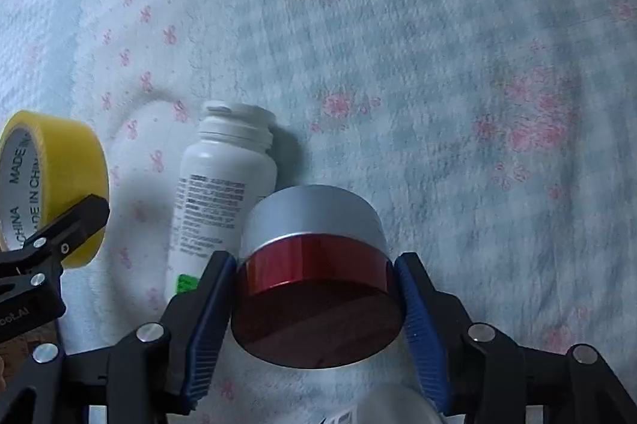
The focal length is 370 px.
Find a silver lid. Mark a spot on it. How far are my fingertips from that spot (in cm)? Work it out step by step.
Where the fingertips would meet: pixel (316, 270), depth ≈ 12.9 cm
Silver lid: pixel (293, 211), depth ≈ 11.2 cm
Forward = object depth - fingertip depth = 11.2 - 12.9 = -1.7 cm
Right of the fingertips ≈ -0.7 cm
Down from the fingertips ≈ -2.3 cm
Distance = √(forward² + right² + down²) = √((-1.7)² + (-0.7)² + (-2.3)²) = 2.9 cm
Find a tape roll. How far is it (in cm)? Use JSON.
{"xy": [49, 162], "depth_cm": 13.4}
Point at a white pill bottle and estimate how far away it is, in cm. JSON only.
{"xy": [226, 173], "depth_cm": 16.0}
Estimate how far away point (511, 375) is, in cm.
5.8
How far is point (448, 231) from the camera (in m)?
0.15
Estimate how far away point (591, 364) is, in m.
0.06
